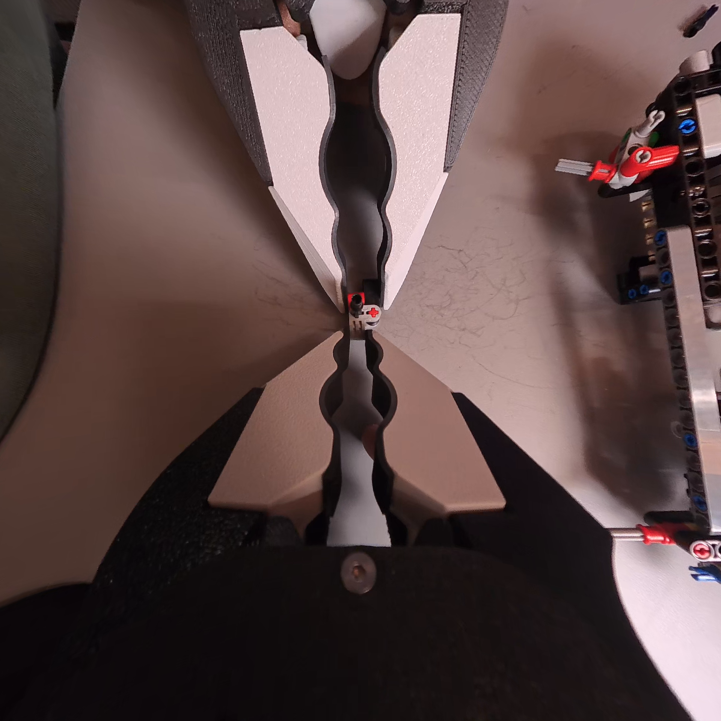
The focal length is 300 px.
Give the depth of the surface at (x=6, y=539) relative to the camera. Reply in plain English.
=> Approximately 14.7 centimeters.
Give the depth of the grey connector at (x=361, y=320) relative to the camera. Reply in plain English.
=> Estimated at 14.8 centimeters.
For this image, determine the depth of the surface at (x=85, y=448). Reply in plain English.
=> Around 15.2 centimeters.
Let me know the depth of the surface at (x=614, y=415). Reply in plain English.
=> 15.5 centimeters, roughly.
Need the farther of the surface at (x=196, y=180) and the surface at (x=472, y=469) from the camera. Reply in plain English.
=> The surface at (x=196, y=180) is more distant.
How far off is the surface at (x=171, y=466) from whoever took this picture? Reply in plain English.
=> Somewhere near 7.1 centimeters.
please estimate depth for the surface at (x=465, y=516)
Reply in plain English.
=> The surface at (x=465, y=516) sits about 6.2 centimeters away.
